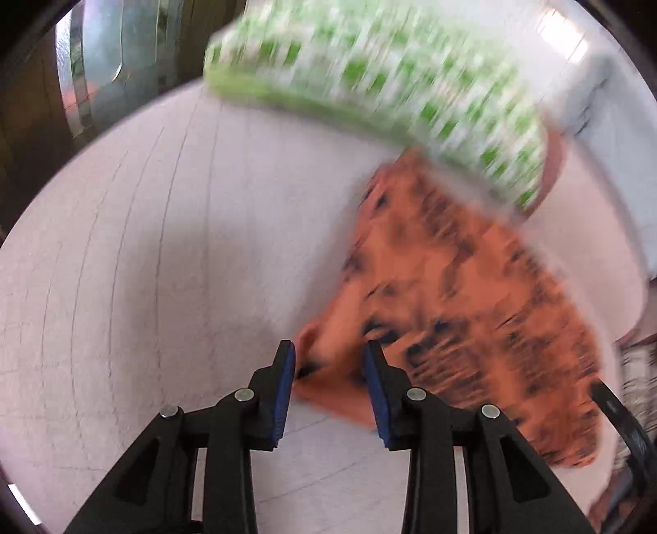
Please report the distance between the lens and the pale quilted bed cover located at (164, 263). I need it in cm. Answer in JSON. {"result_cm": 13.6}
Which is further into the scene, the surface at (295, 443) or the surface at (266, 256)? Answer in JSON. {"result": "surface at (266, 256)"}
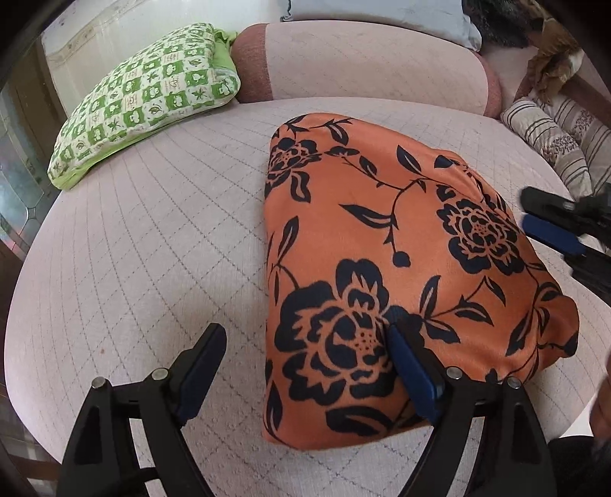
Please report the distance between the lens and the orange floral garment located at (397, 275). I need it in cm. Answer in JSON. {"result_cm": 11.6}
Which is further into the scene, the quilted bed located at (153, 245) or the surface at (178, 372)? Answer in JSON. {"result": "quilted bed located at (153, 245)"}
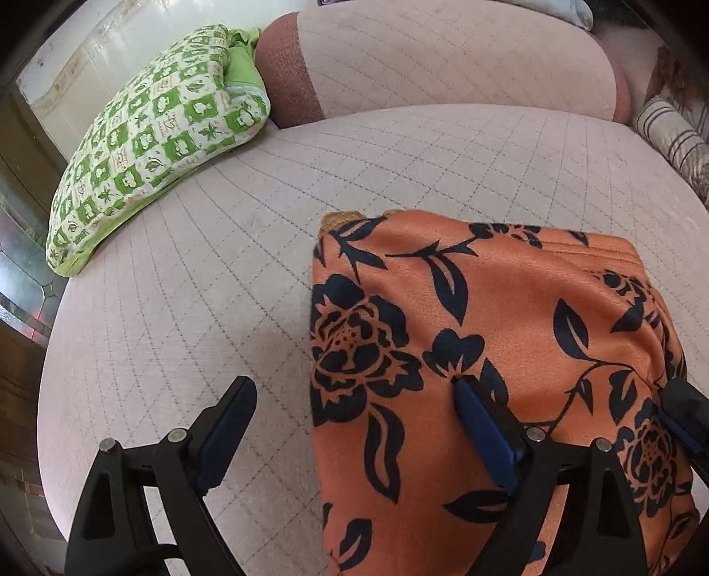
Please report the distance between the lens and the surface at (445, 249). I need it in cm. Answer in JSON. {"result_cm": 10.5}
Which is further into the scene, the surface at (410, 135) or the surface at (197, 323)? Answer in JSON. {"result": "surface at (410, 135)"}
